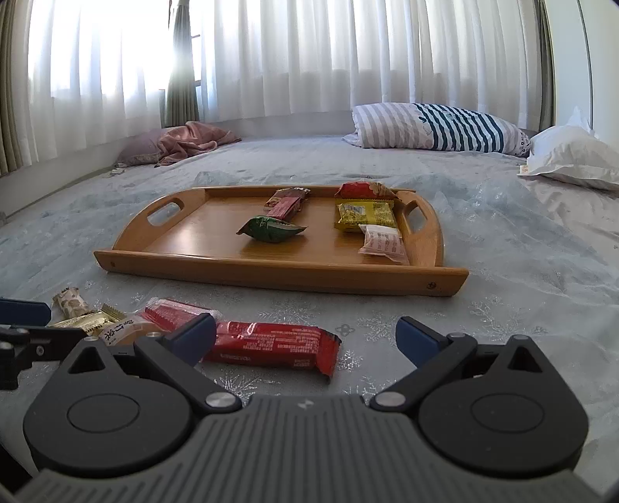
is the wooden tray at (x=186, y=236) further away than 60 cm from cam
no
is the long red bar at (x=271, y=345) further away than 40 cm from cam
no
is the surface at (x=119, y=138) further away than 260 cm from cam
no
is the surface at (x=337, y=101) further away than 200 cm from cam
no
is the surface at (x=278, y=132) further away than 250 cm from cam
no
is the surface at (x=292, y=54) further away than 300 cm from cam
no
